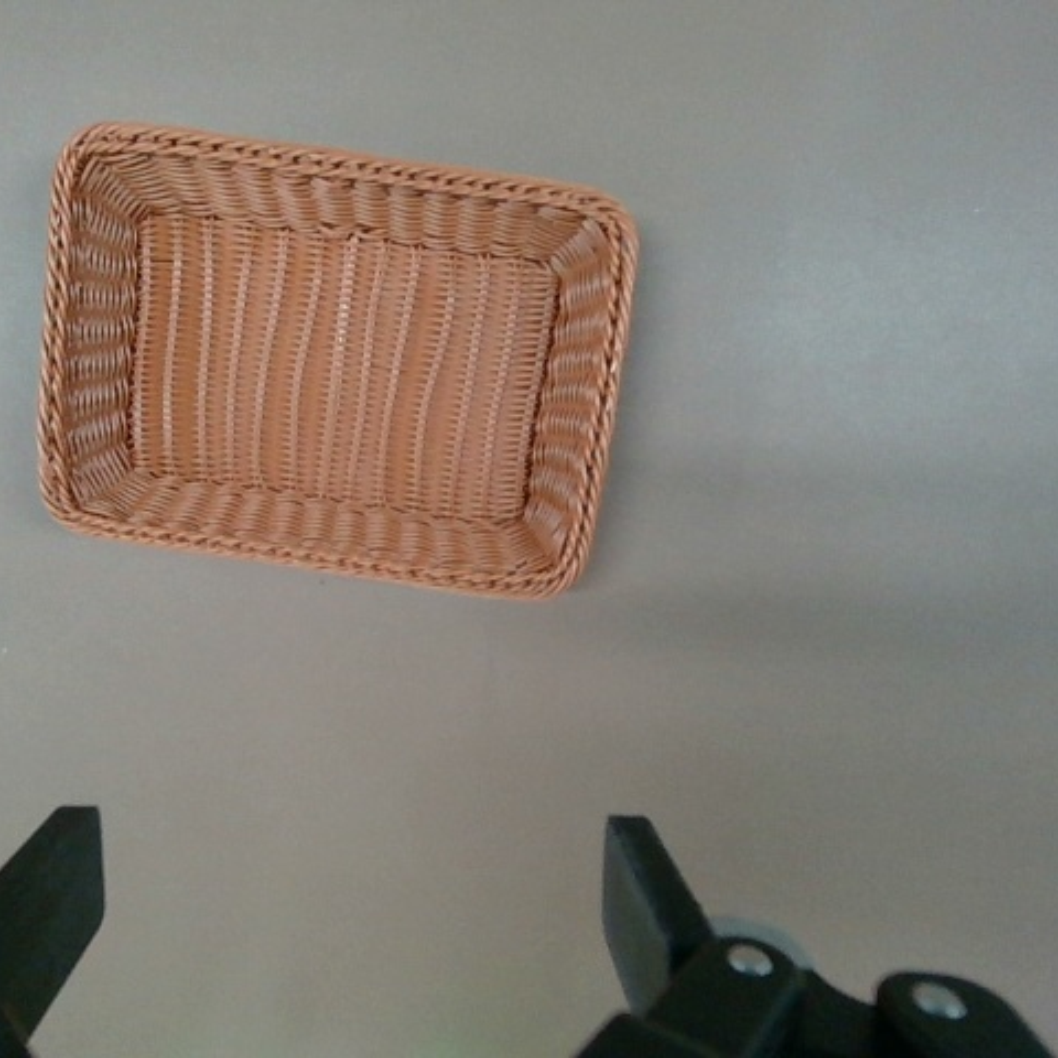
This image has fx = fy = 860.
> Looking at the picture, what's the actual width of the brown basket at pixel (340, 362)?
24.2 cm
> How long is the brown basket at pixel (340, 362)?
34.2 cm
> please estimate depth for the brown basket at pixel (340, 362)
56.2 cm
